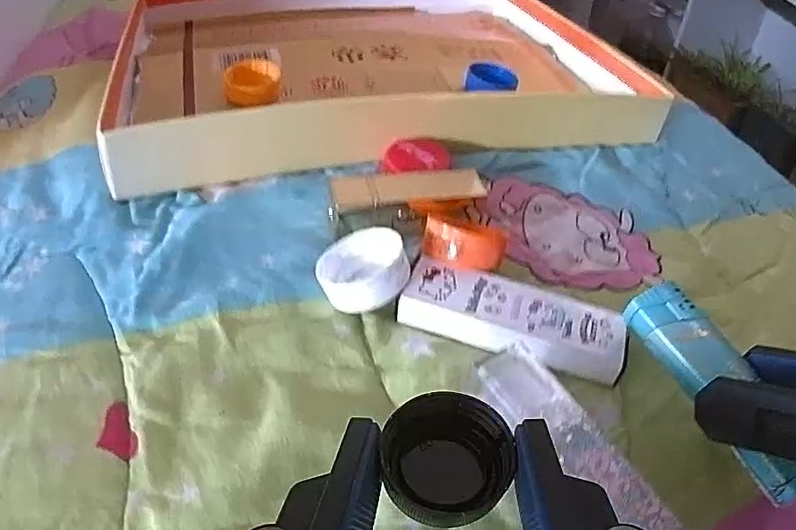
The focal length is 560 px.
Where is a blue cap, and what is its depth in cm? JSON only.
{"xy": [490, 76], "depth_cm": 31.9}
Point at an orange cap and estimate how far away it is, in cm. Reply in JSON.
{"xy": [253, 83], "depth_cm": 27.5}
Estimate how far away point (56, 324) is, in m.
0.155
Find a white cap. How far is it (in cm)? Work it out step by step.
Pixel: (364, 268)
Edge pixels: (323, 292), (406, 251)
Apparent span = sqrt((406 - 323)**2 + (292 - 251)**2) = 93 px
Real span ~ 3.1 cm
Distance from the camera = focal length * real span / apparent span = 560 * 3.1 / 93 = 18.7 cm
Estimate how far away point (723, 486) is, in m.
0.155
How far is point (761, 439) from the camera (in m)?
0.127
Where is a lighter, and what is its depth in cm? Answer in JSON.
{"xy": [687, 336], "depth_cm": 15.9}
